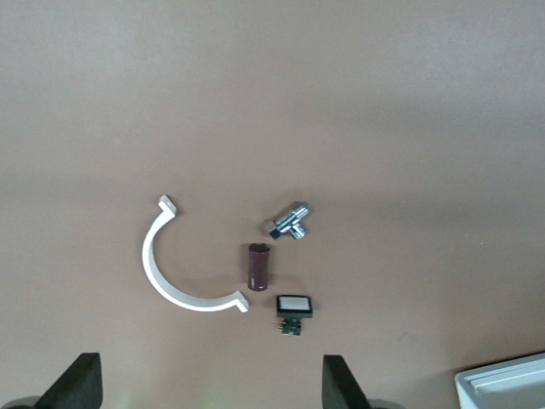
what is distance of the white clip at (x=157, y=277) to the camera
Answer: 54.4 centimetres.
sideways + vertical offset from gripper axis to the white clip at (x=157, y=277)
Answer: 10.2 centimetres to the left / 3.4 centimetres down.
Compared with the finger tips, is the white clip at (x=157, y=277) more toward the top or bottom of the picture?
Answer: Top.
